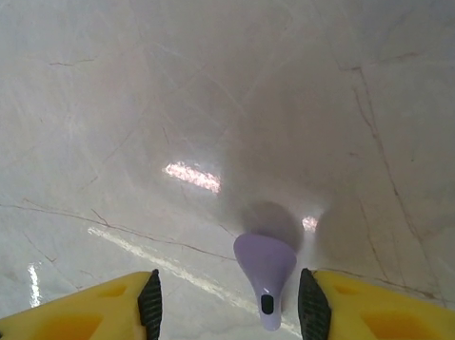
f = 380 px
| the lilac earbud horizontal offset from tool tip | Right: 1 cm |
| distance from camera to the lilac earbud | 10 cm |
